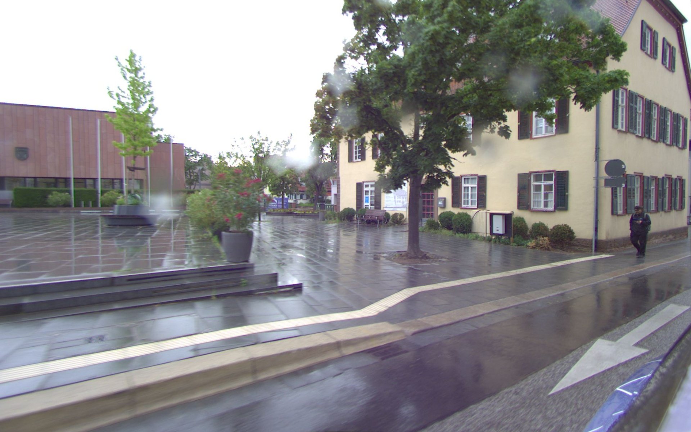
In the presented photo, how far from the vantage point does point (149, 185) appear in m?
40.6

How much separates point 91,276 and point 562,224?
14238 mm

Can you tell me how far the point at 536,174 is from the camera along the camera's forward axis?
1497cm

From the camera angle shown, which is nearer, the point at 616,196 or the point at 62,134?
the point at 616,196

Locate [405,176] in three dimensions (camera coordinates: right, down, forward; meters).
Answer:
(1.69, -0.89, 9.40)

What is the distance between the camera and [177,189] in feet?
123

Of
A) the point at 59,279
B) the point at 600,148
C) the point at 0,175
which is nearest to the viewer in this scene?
the point at 59,279

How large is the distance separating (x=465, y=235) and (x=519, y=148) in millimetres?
4287

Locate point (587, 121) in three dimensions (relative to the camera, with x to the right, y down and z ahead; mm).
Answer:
(9125, -3223, 13227)

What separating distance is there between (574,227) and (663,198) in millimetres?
6269

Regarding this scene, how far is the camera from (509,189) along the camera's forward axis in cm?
1581

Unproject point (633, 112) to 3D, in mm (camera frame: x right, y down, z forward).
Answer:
(11293, -3697, 13795)

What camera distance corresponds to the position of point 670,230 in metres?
16.8

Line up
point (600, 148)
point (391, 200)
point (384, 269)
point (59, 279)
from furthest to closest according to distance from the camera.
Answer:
point (391, 200), point (600, 148), point (384, 269), point (59, 279)

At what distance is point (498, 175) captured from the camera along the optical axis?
637 inches

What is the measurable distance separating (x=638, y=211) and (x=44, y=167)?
45435 mm

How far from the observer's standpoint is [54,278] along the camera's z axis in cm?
528

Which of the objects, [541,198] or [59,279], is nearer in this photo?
[59,279]

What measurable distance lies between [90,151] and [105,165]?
72.5 inches

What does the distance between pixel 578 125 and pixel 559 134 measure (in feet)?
2.35

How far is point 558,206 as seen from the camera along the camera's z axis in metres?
14.1

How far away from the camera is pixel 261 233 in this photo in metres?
16.5

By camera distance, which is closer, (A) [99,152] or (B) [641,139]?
(B) [641,139]
